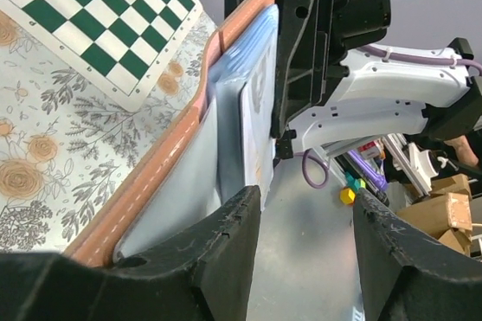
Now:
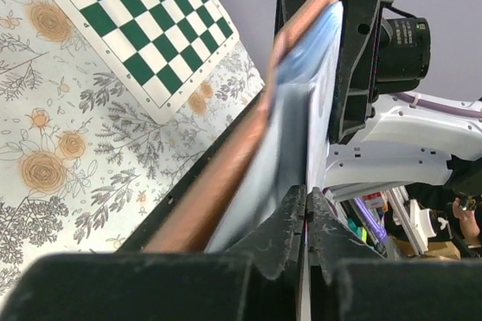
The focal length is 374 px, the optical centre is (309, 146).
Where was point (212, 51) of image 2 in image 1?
[175, 27]
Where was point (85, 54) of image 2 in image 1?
[37, 54]
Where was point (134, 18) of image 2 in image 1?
[84, 7]
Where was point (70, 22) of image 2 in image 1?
[14, 22]
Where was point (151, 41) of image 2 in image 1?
[107, 28]
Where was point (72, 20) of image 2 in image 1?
[15, 20]
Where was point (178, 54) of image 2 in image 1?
[139, 36]
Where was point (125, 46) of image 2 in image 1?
[79, 38]
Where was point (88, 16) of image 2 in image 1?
[33, 13]
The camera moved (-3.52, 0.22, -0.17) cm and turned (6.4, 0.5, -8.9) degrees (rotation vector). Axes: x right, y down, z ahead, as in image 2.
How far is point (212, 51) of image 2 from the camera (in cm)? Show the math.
Same point in image 1: (175, 27)
Lens distortion: small
With the camera's turn undone = (175, 27) rotated by (-6.4, -0.5, 8.9) degrees = (192, 52)
Disparity in x = 192 - 212 = -20 px
Pixels from centre = 192 - 309 = -117 px
Depth = (focal length * move right - pixels from centre * move ahead) / disparity = (374 * (-3.52) - (-117) * (-0.17)) / (-20) = (-1316.48 - 19.89) / (-20) = -1336.37 / (-20) = 66.8 cm
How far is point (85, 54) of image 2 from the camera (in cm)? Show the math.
Same point in image 1: (37, 54)
Lens distortion: small
With the camera's turn undone = (37, 54) rotated by (-6.4, -0.5, 8.9) degrees = (53, 57)
Disparity in x = 53 - 85 = -32 px
Pixels from centre = 53 - 309 = -256 px
Depth = (focal length * move right - pixels from centre * move ahead) / disparity = (374 * (-3.52) - (-256) * (-0.17)) / (-32) = (-1316.48 - 43.52) / (-32) = -1360 / (-32) = 42.5 cm
